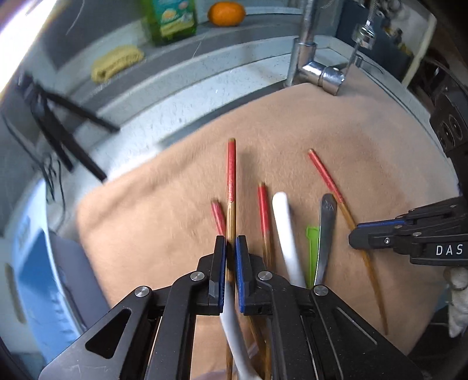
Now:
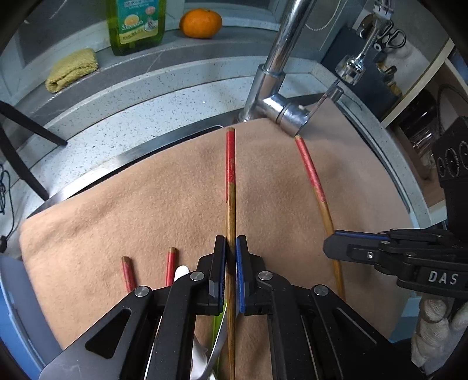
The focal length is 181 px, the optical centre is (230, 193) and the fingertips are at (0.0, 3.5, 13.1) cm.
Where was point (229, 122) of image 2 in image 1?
[276, 90]
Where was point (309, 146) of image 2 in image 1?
[347, 103]
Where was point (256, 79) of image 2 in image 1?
[293, 51]
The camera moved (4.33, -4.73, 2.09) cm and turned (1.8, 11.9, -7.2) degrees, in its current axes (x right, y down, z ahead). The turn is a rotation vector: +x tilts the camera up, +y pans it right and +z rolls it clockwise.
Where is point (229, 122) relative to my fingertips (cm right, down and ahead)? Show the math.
In image 1: (276, 90)
Lens distortion: too large to triangulate
Depth ≈ 26.1 cm
Right of the camera ≈ -0.2 cm
Down from the camera ≈ -10.9 cm
Offset = (right, down, depth) - fingertips = (-0.2, -10.9, 26.1) - (0.0, 3.5, 13.1) = (-0.2, -14.4, 13.0) cm
Would the fingertips close on that exact spot? no
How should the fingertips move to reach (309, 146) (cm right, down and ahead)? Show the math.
In image 1: (347, 103)
Lens distortion: too large to triangulate
Depth ≈ 21.4 cm
Right of the camera ≈ 10.2 cm
Down from the camera ≈ -6.2 cm
Offset = (right, down, depth) - fingertips = (10.2, -6.2, 21.4) - (0.0, 3.5, 13.1) = (10.2, -9.7, 8.3) cm
Would the fingertips close on that exact spot? no
